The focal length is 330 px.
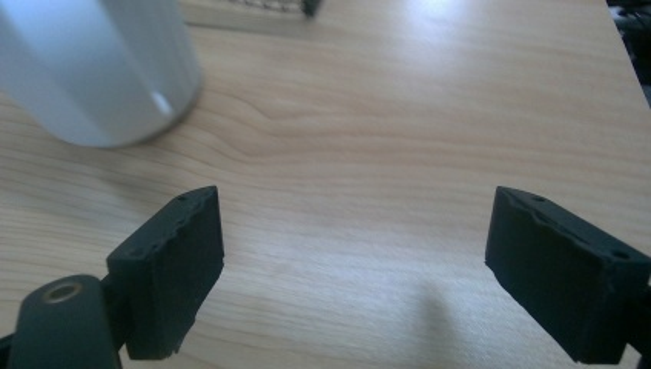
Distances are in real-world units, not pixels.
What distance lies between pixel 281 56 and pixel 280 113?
0.153 feet

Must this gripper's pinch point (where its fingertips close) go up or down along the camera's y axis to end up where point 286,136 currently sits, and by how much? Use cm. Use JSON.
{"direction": "up", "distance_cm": 3.3}

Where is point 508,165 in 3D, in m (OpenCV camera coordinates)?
(0.087, -0.009, 0.156)

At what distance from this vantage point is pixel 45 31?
0.110 meters

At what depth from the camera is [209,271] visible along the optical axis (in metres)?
0.083

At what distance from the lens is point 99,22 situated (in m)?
0.115

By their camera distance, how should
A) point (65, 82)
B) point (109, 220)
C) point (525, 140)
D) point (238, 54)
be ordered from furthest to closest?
point (238, 54)
point (525, 140)
point (109, 220)
point (65, 82)

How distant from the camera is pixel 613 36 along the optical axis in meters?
0.205

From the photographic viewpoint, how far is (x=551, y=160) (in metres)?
0.157

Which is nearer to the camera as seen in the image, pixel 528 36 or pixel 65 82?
pixel 65 82

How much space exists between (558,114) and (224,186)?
0.564ft

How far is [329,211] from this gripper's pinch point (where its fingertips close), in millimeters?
33

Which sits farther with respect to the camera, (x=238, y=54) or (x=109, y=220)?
(x=238, y=54)

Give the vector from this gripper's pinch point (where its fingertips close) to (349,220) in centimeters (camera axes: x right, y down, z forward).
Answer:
(0.2, 0.7, 2.9)

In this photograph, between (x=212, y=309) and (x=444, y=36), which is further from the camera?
(x=444, y=36)

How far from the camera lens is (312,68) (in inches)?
7.60

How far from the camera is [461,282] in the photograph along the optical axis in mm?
128

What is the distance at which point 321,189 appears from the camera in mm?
150

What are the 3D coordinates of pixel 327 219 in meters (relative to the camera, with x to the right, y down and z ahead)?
(0.002, 0.014, 0.142)

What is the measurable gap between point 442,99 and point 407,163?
4.9 cm

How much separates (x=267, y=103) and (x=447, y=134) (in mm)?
94

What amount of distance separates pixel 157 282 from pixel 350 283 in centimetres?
8.1

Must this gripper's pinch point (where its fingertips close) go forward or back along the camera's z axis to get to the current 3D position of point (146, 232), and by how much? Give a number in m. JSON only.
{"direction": "back", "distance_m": 0.044}

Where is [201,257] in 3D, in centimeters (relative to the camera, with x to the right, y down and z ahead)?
(-2.9, 1.7, 7.9)

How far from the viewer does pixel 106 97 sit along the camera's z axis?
13.4 centimetres

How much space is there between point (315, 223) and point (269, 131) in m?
0.056

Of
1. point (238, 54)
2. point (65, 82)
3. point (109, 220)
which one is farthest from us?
point (238, 54)
